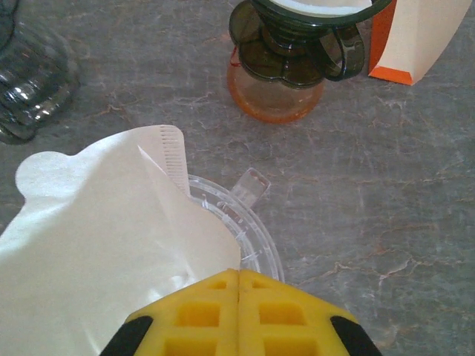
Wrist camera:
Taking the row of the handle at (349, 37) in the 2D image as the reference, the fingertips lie below it.
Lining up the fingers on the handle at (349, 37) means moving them 60mm to the right and 72mm up.
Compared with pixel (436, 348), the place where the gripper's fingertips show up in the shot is higher.
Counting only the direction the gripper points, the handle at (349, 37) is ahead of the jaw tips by 109mm.
